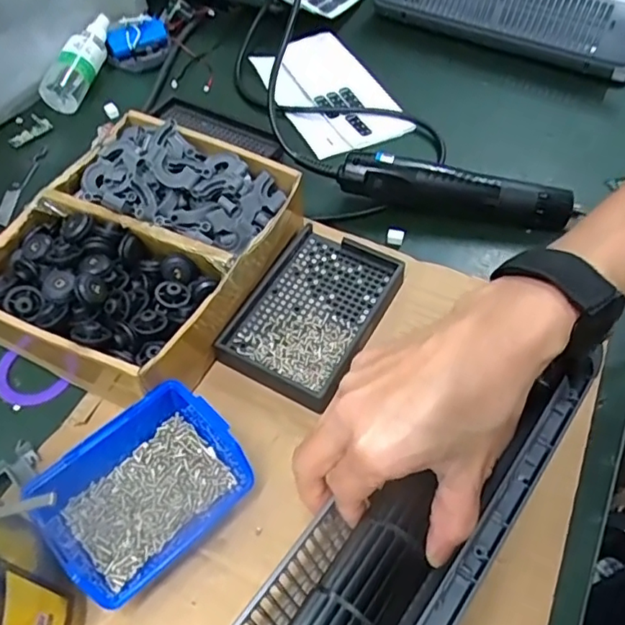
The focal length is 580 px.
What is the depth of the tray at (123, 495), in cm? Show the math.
Endpoints: (55, 558), (228, 424)
Real span ≈ 13.2 cm
Span in pixels = √((228 − 55)² + (558 − 424)²) = 219 px
Depth = focal length × real span ÷ span in pixels = 580 × 13.2 ÷ 219 = 35.0 cm
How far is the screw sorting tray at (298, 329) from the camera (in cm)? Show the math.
Endpoints: (354, 243), (264, 385)
Real span ≈ 12.9 cm
Span in pixels = √((354 − 264)² + (385 − 243)²) = 168 px
Depth = focal length × real span ÷ span in pixels = 580 × 12.9 ÷ 168 = 44.5 cm
